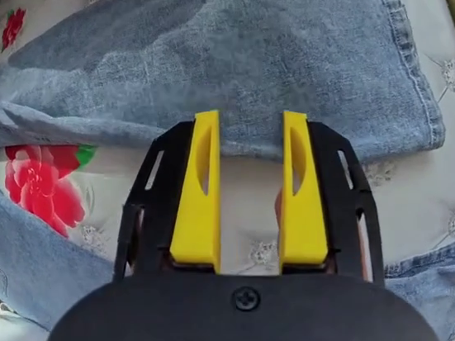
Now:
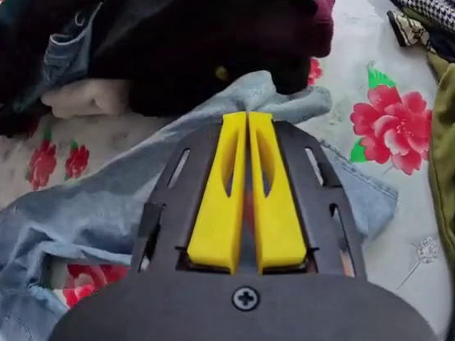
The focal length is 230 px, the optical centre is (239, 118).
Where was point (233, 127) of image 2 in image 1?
moved
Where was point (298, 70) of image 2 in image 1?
out of view
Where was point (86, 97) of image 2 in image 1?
out of view
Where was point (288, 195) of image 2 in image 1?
moved
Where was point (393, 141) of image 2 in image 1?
out of view
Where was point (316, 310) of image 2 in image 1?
on the gripper
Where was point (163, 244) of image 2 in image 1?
on the gripper
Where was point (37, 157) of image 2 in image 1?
out of view
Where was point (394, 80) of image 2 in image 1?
out of view
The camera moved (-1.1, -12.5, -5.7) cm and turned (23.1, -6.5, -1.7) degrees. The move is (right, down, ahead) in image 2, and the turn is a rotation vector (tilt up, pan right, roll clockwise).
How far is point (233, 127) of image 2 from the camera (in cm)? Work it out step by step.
Same point in image 1: it moved, so can't triangulate
Depth by eye ≈ 10.7 cm
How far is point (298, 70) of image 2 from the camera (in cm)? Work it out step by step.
Same point in image 1: out of view, so can't triangulate
Depth by eye ≈ 24.7 cm
